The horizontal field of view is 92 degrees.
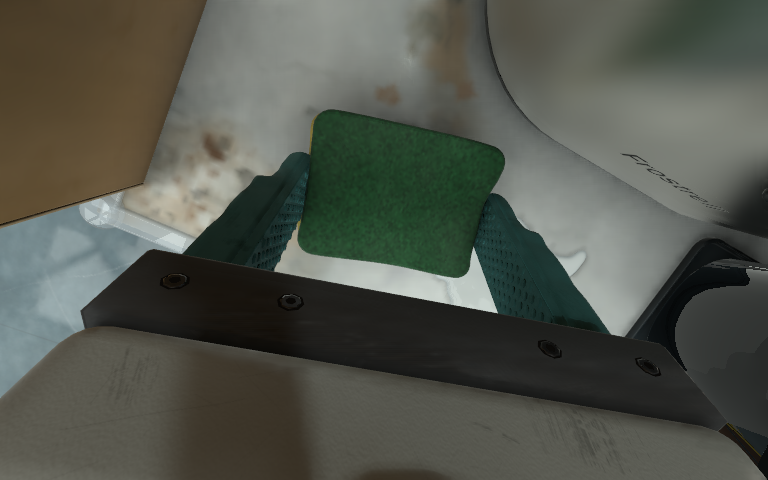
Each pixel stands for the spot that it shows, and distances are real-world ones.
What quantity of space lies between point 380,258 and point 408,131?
6.0 cm

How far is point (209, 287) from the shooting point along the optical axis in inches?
2.66

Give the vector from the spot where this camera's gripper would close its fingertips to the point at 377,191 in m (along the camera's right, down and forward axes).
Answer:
(-0.009, -0.001, -0.014)

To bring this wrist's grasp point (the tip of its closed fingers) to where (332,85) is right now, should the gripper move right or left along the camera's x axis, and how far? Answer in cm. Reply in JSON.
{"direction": "left", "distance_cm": 3.3}

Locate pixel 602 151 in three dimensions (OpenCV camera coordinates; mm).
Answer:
(106, -43, 182)

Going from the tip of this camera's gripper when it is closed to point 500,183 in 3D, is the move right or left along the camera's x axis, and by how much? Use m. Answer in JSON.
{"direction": "right", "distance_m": 0.065}

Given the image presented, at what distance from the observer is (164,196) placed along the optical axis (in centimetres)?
21.2

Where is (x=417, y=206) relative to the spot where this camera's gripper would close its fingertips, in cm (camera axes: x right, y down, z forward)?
(1.0, 0.6, -0.9)

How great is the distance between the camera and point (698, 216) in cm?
21.0

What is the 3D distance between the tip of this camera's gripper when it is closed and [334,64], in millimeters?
80

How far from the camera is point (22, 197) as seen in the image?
126 mm

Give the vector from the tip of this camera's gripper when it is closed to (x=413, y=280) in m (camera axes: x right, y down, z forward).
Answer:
(0.013, 0.048, 0.056)

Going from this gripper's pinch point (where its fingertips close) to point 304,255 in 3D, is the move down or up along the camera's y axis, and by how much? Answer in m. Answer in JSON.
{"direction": "down", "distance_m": 0.031}

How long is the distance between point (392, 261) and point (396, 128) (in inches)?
2.44

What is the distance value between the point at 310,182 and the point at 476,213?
77mm

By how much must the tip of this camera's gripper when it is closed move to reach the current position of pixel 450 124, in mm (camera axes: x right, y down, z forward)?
(32, -44, 30)

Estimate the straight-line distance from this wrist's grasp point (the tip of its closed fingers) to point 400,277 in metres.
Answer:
0.072

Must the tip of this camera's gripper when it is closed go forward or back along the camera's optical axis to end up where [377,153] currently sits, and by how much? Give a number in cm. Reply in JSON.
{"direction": "back", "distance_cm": 1.9}

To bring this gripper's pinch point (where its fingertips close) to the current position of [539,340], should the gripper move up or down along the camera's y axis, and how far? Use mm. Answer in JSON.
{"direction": "down", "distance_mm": 41}

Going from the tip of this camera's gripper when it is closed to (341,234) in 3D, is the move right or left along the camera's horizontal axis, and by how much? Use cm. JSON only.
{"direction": "left", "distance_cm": 2.5}
